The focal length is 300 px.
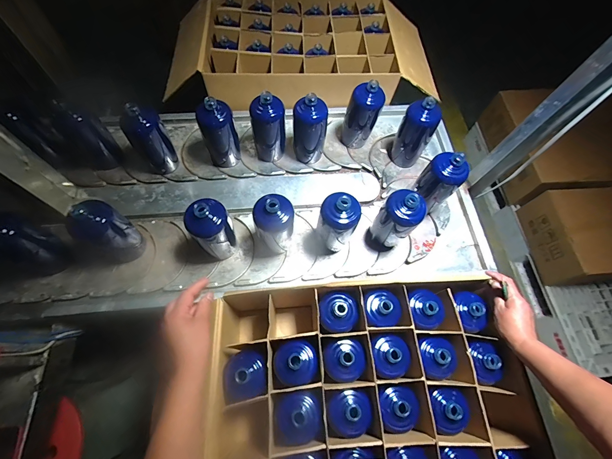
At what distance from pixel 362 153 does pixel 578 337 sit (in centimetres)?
119.4

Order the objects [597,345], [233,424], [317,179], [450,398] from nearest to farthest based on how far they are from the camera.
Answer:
[450,398]
[233,424]
[317,179]
[597,345]

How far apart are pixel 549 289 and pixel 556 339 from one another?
20.1 cm

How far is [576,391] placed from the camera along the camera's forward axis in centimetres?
40.6

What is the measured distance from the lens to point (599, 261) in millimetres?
1073

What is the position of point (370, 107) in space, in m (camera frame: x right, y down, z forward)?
(0.159, -0.298, 0.726)

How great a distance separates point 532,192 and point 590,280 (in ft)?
1.417

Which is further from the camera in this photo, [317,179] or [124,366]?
[124,366]

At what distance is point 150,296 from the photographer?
0.642 m

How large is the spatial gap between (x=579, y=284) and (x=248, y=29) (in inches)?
63.76

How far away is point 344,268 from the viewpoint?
2.234ft

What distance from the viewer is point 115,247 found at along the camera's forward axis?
0.612m

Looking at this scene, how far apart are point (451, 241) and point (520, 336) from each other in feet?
0.890

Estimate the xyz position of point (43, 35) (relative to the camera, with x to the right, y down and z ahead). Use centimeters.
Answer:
(-60.6, -44.8, 68.2)

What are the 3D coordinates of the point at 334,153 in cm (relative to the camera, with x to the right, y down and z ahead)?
(7.8, -20.9, 81.2)

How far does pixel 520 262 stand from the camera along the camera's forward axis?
1420mm

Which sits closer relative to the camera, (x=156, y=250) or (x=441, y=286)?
(x=441, y=286)

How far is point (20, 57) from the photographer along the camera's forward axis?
61.8cm

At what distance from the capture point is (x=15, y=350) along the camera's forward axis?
545mm

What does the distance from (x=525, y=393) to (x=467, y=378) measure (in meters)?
0.093

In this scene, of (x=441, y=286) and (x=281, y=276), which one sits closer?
(x=441, y=286)

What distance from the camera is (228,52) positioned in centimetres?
80.9

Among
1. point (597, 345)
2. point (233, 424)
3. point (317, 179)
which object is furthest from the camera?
point (597, 345)
